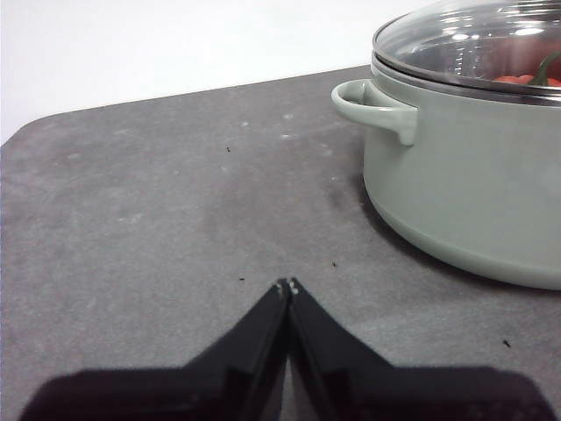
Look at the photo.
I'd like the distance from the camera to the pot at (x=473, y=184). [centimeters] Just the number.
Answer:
23.3
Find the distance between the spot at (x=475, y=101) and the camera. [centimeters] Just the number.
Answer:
21.2
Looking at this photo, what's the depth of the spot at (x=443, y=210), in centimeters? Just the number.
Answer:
25.6
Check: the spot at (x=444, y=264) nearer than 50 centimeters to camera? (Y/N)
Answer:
Y
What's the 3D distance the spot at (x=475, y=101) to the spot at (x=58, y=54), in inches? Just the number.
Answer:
26.9
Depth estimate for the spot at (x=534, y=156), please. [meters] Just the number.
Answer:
0.206
